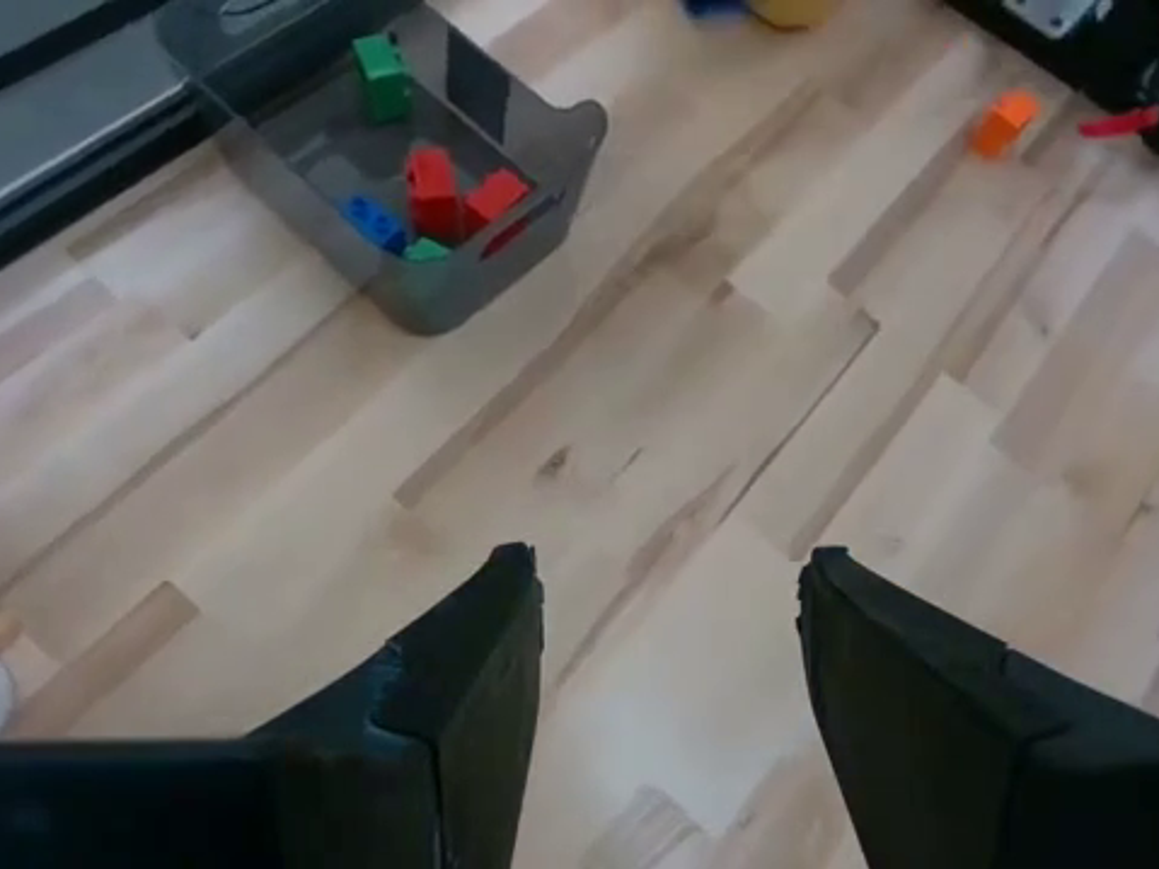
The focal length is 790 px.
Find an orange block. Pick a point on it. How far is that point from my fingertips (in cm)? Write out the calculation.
Where the fingertips would meet: at (674, 580), depth ≈ 11.0 cm
Orange block: at (1017, 107), depth ≈ 51.4 cm
Forward = object depth - fingertip depth = 51.4 - 11.0 = 40.4 cm
Right of the fingertips ≈ 26.4 cm
Down from the fingertips ≈ -24.1 cm
Straight-line distance = √(forward² + right² + down²) = √(40.4² + 26.4² + (-24.1)²) = 53.9 cm
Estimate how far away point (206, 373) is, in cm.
39.2
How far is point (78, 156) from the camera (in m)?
0.408
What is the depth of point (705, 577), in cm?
39.1
